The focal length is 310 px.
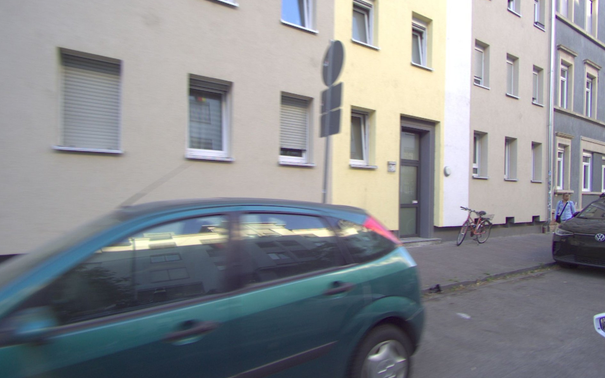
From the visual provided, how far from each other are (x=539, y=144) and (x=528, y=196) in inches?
81.3

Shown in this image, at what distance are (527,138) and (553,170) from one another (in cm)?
285

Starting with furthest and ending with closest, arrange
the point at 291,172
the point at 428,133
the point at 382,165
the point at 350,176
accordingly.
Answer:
1. the point at 428,133
2. the point at 382,165
3. the point at 350,176
4. the point at 291,172

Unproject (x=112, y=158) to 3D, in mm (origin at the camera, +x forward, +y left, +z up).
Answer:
(4913, 2946, 454)

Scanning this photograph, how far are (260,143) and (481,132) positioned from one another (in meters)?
7.86

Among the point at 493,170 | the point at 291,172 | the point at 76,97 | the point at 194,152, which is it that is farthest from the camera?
the point at 493,170

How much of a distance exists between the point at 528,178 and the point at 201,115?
459 inches

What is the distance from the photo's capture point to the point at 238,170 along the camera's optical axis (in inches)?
235

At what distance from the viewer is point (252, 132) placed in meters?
6.09

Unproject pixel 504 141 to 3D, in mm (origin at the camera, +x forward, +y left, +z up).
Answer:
(11296, -7286, 1629)

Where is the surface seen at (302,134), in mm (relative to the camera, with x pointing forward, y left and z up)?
(6968, 0, 1146)

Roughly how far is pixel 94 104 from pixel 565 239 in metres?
8.97

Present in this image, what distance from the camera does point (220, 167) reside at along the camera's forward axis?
5.79 metres

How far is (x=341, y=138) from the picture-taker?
7191 millimetres

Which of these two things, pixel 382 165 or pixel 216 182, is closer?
pixel 216 182

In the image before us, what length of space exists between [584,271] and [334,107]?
637 centimetres

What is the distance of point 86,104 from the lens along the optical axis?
4.95 m

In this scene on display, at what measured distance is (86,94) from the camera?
4955 mm

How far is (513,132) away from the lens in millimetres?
11041

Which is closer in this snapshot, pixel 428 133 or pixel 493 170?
pixel 428 133

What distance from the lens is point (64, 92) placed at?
4818mm

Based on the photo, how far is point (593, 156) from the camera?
1523 cm

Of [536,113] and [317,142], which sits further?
[536,113]
